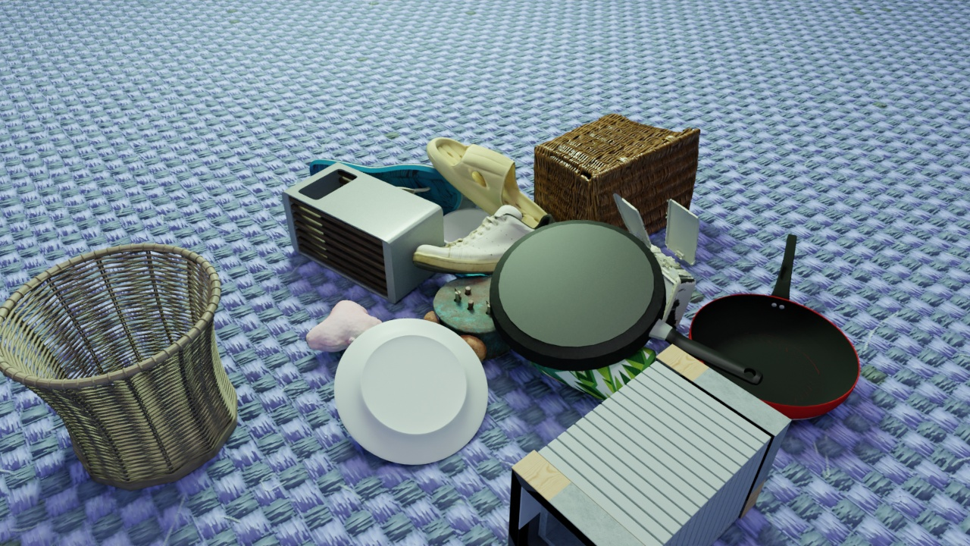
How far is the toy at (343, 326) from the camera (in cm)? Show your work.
Opposite edges: (310, 347), (365, 308)
Physical size across the view ≈ 9.3 cm
Size in pixels = √((365 − 310)² + (347 − 308)²) = 67 px
Focal length ≈ 700 px
Depth = focal length × physical size / size in pixels = 700 × 9.3 / 67 = 97.2 cm
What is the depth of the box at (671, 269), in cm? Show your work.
Opposite edges: (619, 195), (674, 326)
Physical size across the view ≈ 19.9 cm
Size in pixels = √((674 − 619)² + (326 − 195)²) = 142 px
Depth = focal length × physical size / size in pixels = 700 × 19.9 / 142 = 98.1 cm
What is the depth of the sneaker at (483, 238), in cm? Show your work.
Opposite edges: (418, 265), (523, 214)
Physical size across the view ≈ 17.4 cm
Size in pixels = √((523 − 418)² + (265 − 214)²) = 117 px
Depth = focal length × physical size / size in pixels = 700 × 17.4 / 117 = 104.1 cm
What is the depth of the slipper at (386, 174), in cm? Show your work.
Opposite edges: (311, 161), (461, 204)
Physical size across the view ≈ 26.4 cm
Size in pixels = √((461 − 311)² + (204 − 161)²) = 156 px
Depth = focal length × physical size / size in pixels = 700 × 26.4 / 156 = 118.5 cm
